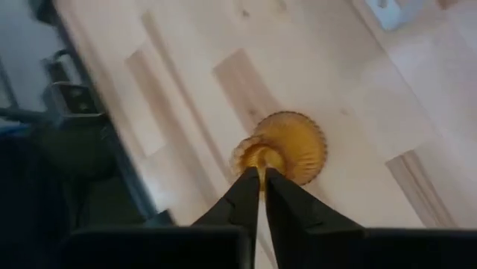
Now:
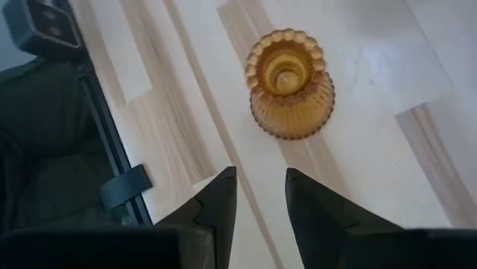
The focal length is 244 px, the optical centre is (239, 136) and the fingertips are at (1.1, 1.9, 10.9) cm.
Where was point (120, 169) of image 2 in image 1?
[151, 215]
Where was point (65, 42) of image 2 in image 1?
[91, 114]
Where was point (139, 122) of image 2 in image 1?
[160, 173]
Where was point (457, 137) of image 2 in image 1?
[447, 181]
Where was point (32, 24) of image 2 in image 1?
[66, 108]
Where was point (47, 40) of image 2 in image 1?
[77, 118]
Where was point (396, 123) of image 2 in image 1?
[387, 170]
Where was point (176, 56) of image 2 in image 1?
[182, 115]
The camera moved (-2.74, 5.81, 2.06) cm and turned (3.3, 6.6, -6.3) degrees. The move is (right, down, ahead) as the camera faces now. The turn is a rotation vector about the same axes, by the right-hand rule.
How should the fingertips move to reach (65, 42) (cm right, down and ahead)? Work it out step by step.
In image 1: (91, 114)
Lens distortion: small
With the camera's turn undone = (91, 114) rotated by (-3.3, -6.6, 6.3) degrees = (53, 108)
Parallax in y = 108 - 42 = 66 px
Pixels from centre = 108 - 136 = -28 px
Depth = (focal length * move down - pixels from centre * move ahead) / parallax = (244 * 5.81 - (-28) * 2.06) / 66 = (1417.64 - (-57.68)) / 66 = 1475.32 / 66 = 22.4 cm
Right of the camera ≈ -16.2 cm
Down from the camera ≈ -8.7 cm
From the fingertips = (right, down, depth) - fingertips = (-16.2, -8.7, 22.4) - (1.1, 1.9, 10.9) = (-17.3, -10.6, 11.5) cm
Between the fingers? no
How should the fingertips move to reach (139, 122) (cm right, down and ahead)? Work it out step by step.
In image 1: (160, 173)
Lens distortion: small
With the camera's turn undone = (160, 173) rotated by (-3.3, -6.6, 6.3) degrees = (122, 179)
Parallax in y = 179 - 122 = 57 px
Pixels from centre = 179 - 136 = 43 px
Depth = (focal length * move down - pixels from centre * move ahead) / parallax = (244 * 5.81 - 43 * 2.06) / 57 = (1417.64 - 88.58) / 57 = 1329.06 / 57 = 23.3 cm
Right of the camera = (x - centre x) * depth / focal length = (139 - 239) * 23.3 / 244 = -9.5 cm
Down from the camera = (y - centre y) * depth / focal length = (122 - 136) * 23.3 / 244 = -1.3 cm
From the fingertips = (right, down, depth) - fingertips = (-9.5, -1.3, 23.3) - (1.1, 1.9, 10.9) = (-10.6, -3.2, 12.4) cm
Between the fingers? no
